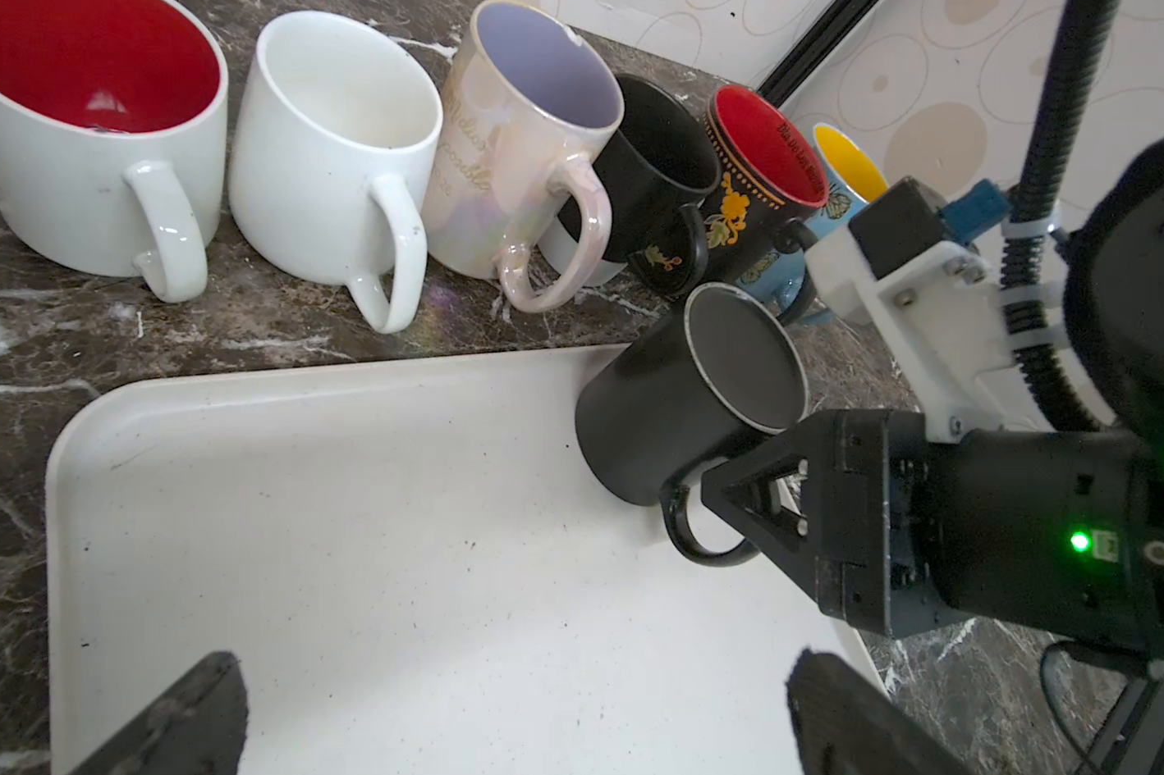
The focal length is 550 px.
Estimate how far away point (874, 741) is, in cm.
7.4
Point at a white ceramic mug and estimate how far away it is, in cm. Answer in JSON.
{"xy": [87, 68], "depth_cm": 23.4}
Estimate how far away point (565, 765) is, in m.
0.235
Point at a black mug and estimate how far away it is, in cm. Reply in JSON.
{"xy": [705, 389], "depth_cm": 24.3}
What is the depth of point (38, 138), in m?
0.181
